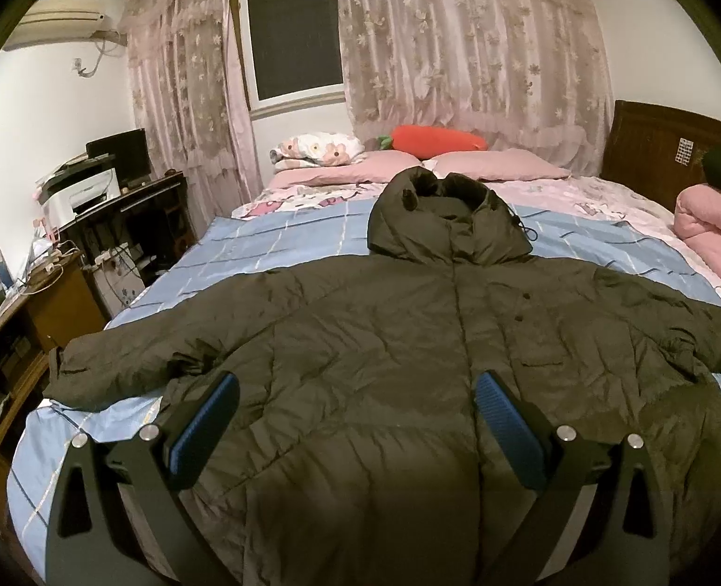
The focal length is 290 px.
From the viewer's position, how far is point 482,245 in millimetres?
384

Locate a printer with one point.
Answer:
(83, 193)

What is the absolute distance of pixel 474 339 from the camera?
28.2 cm

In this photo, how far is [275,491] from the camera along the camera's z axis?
0.486ft

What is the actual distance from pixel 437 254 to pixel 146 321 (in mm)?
450

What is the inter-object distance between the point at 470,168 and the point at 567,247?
69.3 centimetres

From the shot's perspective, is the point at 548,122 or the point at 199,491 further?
the point at 548,122

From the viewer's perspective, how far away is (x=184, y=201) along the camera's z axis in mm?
1481

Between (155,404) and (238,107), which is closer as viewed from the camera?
(155,404)

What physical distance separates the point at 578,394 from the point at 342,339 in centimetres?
24.5

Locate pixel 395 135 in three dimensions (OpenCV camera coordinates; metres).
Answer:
(0.173, -0.763, 1.241)

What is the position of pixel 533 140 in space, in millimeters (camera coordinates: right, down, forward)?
(957, -835, 1204)

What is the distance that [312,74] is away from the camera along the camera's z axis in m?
1.239

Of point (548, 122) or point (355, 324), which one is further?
point (548, 122)

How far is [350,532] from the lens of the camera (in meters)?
0.128

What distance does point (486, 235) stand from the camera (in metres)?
0.386

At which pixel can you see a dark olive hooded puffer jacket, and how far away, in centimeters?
(403, 367), 25.6 centimeters

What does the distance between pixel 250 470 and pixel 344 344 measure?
0.158 metres

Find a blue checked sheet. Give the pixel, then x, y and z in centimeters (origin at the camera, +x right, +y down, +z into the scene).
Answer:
[286, 245], at (-15.9, -10.3, 59.6)

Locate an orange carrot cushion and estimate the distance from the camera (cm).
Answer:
(438,136), 121.1 cm

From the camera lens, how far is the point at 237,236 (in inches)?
27.81
